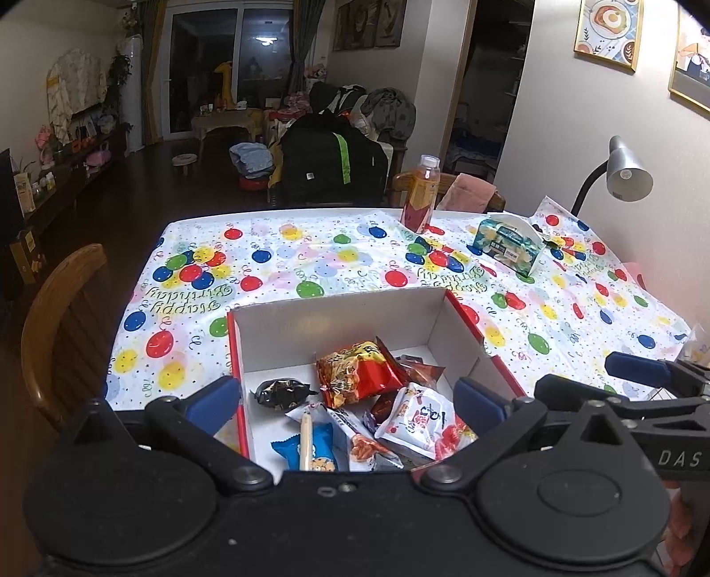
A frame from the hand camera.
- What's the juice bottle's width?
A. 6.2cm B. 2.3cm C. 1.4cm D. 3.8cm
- A. 6.2cm
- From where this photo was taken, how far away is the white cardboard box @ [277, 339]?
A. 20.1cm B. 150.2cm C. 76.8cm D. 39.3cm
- D. 39.3cm
